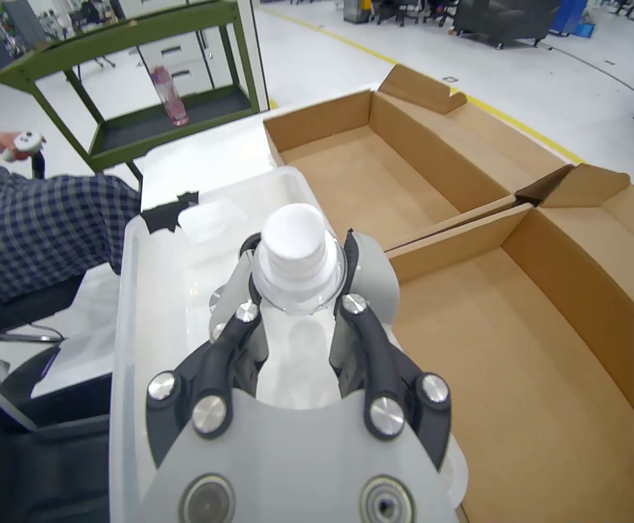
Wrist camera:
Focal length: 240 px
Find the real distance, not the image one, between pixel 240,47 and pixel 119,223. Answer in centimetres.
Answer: Approximately 68.0 cm.
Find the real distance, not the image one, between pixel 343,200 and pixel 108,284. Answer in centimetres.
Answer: Approximately 120.3 cm.
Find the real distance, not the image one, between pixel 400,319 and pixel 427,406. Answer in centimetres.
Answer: Approximately 20.6 cm.
